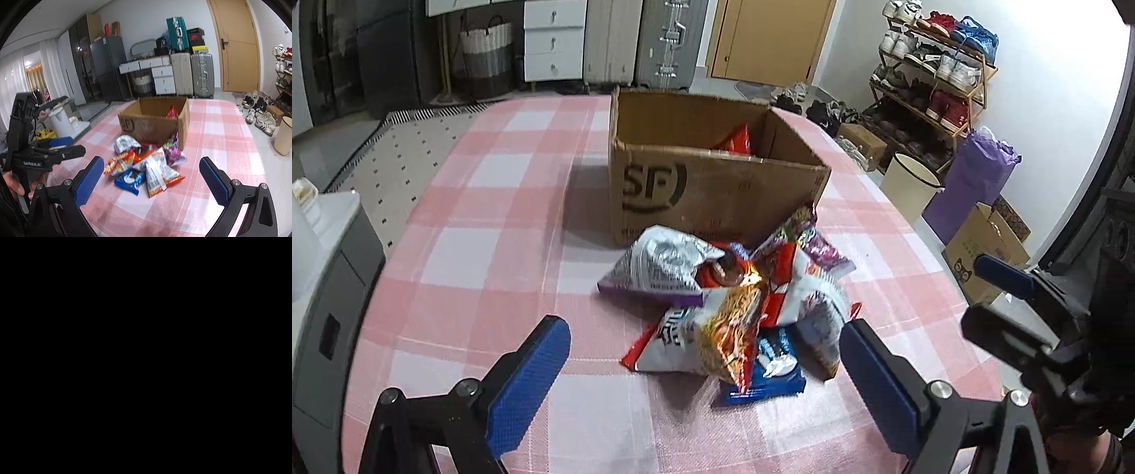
The depth at point x=147, y=104 is 452 millimeters.
Of point x=199, y=38 and point x=81, y=202, the more remote from the camera is point x=199, y=38.
The direct distance between point x=81, y=202 and point x=69, y=117 works out to 1448 millimeters.
